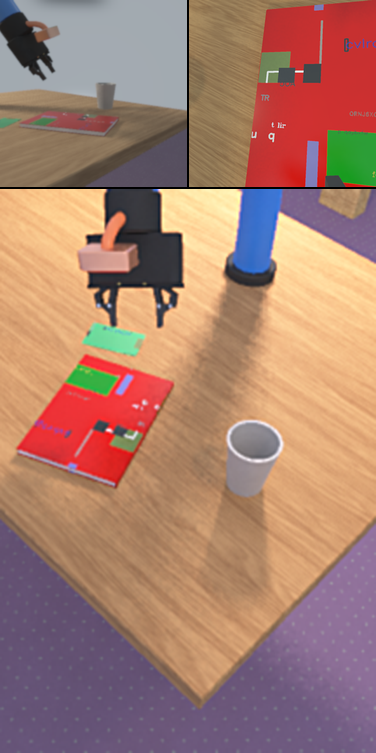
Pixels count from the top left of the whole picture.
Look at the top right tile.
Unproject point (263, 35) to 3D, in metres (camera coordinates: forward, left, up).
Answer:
(0.240, 0.023, 0.070)

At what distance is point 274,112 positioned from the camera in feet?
0.659

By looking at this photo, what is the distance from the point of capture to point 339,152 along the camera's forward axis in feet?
0.581

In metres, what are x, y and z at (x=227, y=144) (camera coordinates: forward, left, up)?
(0.214, 0.059, -0.054)

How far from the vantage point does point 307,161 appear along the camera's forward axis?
0.181 meters

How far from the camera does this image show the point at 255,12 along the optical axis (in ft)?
0.828

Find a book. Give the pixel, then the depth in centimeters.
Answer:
[330,98], 19.2 centimeters

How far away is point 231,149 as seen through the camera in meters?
0.211

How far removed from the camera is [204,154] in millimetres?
217

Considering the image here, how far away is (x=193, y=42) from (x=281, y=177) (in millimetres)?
203

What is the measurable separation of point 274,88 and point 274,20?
0.268ft

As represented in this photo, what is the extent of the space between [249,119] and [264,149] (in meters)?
0.038

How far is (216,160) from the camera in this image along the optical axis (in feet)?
0.695

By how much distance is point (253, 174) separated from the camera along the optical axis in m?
0.189
